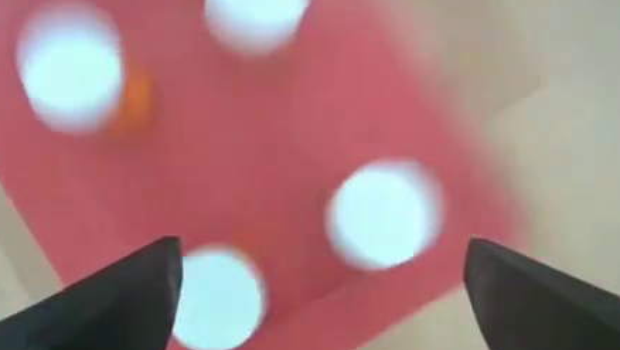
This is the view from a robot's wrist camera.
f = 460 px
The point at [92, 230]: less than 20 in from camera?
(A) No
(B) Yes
B
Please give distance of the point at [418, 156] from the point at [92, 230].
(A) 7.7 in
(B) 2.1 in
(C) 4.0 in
A
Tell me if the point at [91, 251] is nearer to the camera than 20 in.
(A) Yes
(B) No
A
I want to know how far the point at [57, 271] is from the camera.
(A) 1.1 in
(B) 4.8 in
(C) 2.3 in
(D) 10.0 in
D
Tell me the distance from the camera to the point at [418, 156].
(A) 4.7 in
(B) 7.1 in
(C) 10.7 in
C
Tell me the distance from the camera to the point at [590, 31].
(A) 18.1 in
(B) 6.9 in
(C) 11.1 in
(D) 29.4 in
C
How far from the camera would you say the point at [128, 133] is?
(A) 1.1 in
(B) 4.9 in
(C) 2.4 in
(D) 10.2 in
D
